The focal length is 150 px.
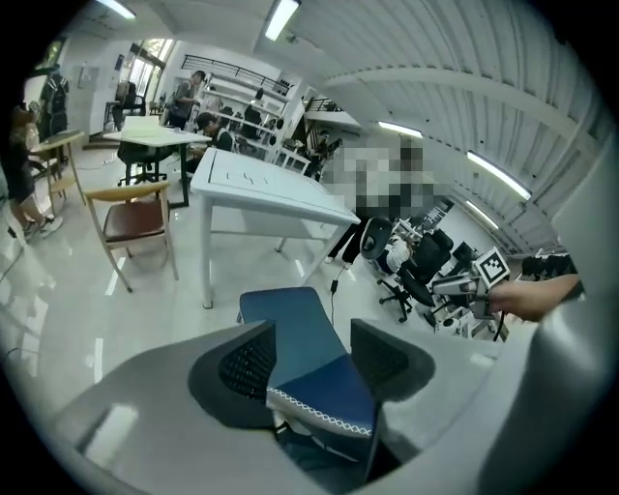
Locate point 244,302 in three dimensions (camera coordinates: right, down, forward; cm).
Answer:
(-26.3, 20.6, 52.8)

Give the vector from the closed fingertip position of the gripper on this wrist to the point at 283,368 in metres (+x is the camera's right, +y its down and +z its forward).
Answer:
(-0.102, 0.360, 0.311)

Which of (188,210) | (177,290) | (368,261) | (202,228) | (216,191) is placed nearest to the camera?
(216,191)

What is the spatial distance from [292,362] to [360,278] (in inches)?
61.17

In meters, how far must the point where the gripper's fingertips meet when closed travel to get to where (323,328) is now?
0.58

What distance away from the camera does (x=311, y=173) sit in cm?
308.2

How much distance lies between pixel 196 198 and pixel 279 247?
1.18 m

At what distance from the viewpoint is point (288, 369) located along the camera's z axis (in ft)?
1.39

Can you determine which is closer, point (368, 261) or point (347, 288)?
point (347, 288)

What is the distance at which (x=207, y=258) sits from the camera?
531 millimetres

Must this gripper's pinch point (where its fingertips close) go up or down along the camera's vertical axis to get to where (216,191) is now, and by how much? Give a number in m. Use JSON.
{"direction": "up", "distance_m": 0.217}

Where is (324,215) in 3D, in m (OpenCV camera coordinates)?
(0.059, -0.153, 0.625)

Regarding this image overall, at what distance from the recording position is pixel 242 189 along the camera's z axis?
1.421 feet

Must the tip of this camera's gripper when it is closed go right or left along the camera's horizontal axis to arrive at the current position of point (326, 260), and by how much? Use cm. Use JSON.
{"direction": "right", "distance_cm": 17.5}

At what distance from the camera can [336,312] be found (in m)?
1.26

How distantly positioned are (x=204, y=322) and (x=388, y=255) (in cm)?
233.6

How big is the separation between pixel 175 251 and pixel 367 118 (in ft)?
16.11

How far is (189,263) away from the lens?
897 mm

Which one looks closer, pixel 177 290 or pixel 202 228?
pixel 202 228

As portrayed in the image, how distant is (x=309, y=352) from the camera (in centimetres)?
50.3

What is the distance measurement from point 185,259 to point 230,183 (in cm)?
87.8

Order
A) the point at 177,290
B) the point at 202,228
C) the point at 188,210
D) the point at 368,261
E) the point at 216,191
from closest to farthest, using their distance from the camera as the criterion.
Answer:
the point at 216,191 < the point at 202,228 < the point at 177,290 < the point at 188,210 < the point at 368,261

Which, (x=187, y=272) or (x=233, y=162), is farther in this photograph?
(x=187, y=272)

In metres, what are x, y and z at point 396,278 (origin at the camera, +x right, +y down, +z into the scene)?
(1.434, 0.488, 2.241)

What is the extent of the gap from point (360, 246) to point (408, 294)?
0.97 meters

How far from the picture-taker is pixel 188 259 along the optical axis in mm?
912

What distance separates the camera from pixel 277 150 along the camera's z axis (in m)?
3.06
